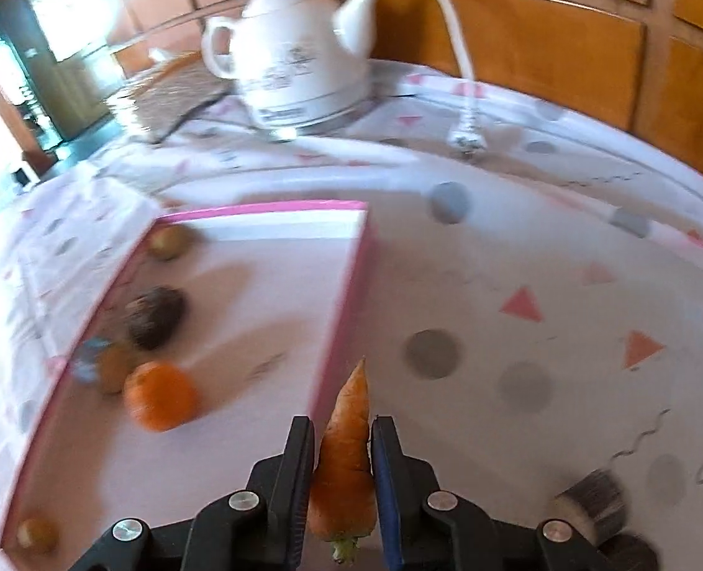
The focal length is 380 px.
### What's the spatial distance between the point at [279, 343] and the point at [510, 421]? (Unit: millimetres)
Around 137 mm

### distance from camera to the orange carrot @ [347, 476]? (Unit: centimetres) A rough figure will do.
Around 10 cm

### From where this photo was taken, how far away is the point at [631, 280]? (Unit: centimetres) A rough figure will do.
Around 21 cm

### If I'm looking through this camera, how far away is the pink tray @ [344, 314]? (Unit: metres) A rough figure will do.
Around 0.21 m

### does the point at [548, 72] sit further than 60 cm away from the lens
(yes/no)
No

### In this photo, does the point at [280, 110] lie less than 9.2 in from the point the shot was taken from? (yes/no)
No

